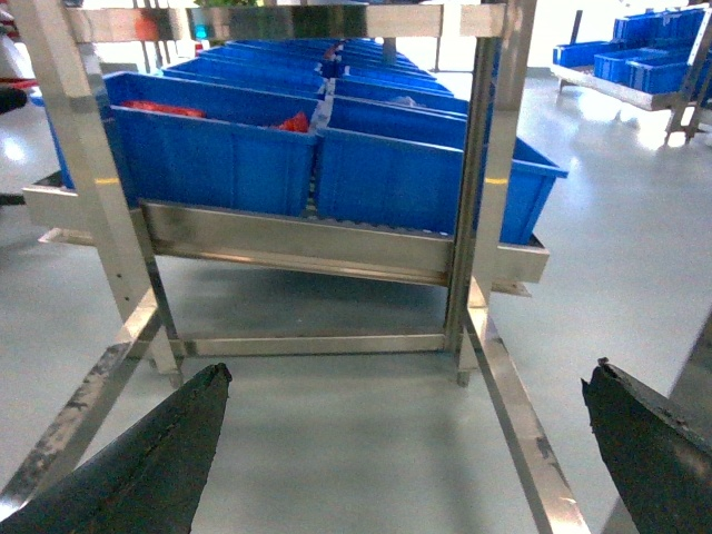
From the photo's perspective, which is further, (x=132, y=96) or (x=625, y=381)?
(x=132, y=96)

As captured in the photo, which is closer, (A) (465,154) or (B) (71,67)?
(B) (71,67)

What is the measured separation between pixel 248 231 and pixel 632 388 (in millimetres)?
805

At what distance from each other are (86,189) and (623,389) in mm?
824

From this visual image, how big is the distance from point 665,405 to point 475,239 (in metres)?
0.662

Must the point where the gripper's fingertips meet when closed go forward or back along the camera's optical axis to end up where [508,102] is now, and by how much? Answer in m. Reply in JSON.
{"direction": "forward", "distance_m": 0.524}

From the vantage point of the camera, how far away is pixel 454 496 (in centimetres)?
69.4

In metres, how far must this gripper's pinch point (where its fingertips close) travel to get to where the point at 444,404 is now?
0.800

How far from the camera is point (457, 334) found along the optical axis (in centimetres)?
87.0

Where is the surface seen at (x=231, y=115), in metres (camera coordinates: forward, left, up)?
(1.068, 0.315, 0.389)

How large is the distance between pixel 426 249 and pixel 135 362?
54.3cm

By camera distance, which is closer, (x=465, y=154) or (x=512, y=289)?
(x=465, y=154)

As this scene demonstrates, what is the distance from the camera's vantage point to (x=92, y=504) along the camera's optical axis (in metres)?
0.063

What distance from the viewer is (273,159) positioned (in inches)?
31.71

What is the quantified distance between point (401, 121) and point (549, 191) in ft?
1.411

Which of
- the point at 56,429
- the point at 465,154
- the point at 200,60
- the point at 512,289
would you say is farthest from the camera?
the point at 200,60

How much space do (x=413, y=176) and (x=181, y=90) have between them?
0.606m

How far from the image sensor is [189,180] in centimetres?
82.7

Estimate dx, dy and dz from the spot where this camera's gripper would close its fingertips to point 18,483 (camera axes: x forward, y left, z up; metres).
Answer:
(0.378, 0.381, -0.201)

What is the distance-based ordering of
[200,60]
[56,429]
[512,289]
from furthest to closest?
[200,60] → [512,289] → [56,429]

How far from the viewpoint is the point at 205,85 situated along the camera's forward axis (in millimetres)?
1033

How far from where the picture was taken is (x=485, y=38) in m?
0.642

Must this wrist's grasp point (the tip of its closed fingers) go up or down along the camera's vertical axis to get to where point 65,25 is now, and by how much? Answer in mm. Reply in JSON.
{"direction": "up", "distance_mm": 336}

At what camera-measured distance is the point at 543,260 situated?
0.872 meters

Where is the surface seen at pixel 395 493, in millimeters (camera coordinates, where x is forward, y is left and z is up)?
(696, -51, -341)

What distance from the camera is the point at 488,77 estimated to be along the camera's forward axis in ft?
2.151

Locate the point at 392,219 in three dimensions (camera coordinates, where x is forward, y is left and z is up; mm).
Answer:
(892, -58, 114)
